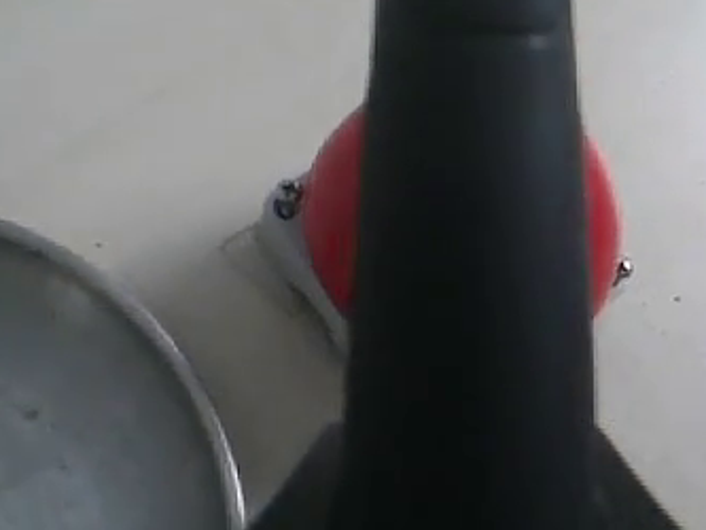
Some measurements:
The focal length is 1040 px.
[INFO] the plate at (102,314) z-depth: 295 mm.
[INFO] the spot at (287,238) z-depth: 301 mm.
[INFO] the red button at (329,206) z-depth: 277 mm.
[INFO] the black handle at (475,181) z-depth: 82 mm.
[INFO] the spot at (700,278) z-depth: 352 mm.
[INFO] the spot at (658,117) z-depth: 373 mm.
